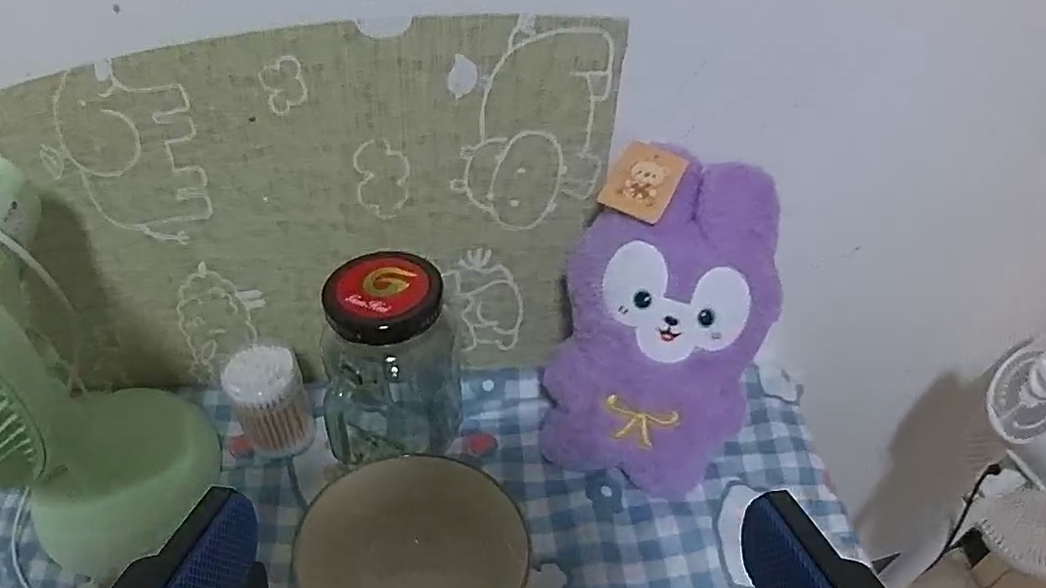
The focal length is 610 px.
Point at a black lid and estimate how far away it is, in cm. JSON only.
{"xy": [380, 300], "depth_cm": 33.4}
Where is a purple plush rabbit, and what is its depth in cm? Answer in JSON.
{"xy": [674, 300], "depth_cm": 33.8}
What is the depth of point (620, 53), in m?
0.323
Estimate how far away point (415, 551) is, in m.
0.331
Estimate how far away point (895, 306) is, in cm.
48.2
